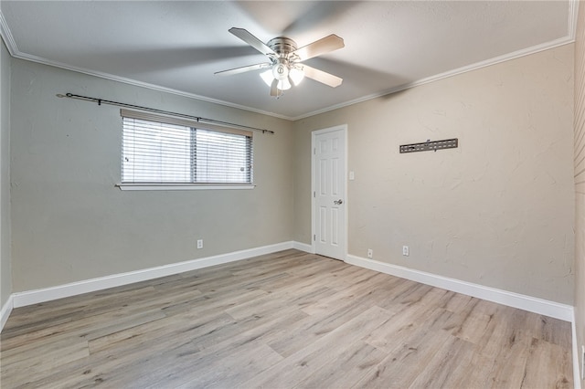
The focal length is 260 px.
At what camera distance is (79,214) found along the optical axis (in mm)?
2836

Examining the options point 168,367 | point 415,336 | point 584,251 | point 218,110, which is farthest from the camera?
point 218,110

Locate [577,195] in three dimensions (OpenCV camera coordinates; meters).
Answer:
(2.17, 0.01, 1.97)

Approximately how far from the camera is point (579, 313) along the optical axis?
1711 millimetres

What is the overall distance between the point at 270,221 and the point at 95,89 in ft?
9.82

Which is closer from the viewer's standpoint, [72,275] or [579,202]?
[579,202]

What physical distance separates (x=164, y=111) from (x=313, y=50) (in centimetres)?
228

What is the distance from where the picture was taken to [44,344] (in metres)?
1.94

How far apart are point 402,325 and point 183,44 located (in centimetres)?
312

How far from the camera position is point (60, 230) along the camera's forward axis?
2730mm

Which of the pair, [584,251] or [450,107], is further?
[450,107]

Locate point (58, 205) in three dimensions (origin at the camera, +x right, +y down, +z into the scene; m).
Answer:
(-2.46, 0.11, 2.71)

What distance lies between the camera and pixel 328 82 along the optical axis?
2.48 metres

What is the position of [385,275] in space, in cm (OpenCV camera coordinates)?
(124, 108, 345)

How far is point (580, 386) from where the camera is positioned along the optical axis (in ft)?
4.27

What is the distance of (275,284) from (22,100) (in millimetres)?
3212

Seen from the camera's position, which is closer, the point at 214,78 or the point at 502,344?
the point at 502,344

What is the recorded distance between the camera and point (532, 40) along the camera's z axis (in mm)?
2248

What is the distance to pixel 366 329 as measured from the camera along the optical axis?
2156 mm

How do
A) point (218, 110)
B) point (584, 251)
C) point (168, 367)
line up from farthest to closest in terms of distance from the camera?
point (218, 110), point (168, 367), point (584, 251)

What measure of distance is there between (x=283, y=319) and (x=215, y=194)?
223cm

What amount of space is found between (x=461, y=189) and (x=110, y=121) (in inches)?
160

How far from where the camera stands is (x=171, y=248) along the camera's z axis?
3488 millimetres
